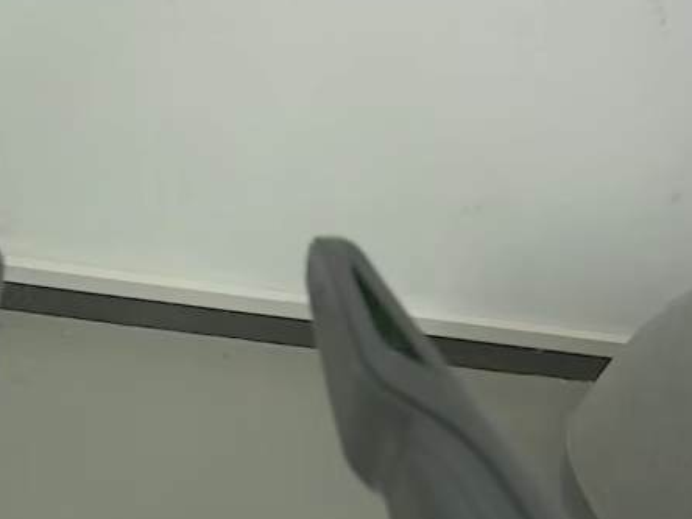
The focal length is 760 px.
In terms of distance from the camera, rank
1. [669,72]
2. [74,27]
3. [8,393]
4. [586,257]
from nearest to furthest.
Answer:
[74,27], [8,393], [669,72], [586,257]

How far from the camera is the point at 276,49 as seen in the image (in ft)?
2.230

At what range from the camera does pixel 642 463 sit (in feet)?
2.171

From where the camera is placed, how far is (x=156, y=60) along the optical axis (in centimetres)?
65.6

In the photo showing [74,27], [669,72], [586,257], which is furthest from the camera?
[586,257]

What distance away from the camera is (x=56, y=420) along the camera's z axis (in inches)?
27.25

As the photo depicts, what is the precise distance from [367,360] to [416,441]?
13 mm

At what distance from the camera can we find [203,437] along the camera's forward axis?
29.33 inches

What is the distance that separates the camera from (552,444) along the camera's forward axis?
0.914 m

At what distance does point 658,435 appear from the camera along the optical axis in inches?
25.70

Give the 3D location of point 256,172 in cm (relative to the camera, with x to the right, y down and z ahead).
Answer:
(-8.6, -8.6, 75.2)

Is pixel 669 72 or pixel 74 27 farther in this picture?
pixel 669 72

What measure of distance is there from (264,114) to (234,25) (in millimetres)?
94

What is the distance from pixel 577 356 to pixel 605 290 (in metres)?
0.095

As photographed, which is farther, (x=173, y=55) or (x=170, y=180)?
(x=170, y=180)

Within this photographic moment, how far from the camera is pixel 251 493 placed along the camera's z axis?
71.4 centimetres

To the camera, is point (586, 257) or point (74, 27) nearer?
point (74, 27)

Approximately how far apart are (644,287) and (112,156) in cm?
61.8

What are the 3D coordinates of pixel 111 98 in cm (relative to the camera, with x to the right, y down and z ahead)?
(-20.9, -14.7, 66.6)

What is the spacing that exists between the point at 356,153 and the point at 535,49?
0.600 feet

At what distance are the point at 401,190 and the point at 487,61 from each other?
0.149 metres

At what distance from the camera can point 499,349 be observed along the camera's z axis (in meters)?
0.973

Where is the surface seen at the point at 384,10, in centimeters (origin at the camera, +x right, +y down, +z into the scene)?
(3.3, -21.9, 68.5)
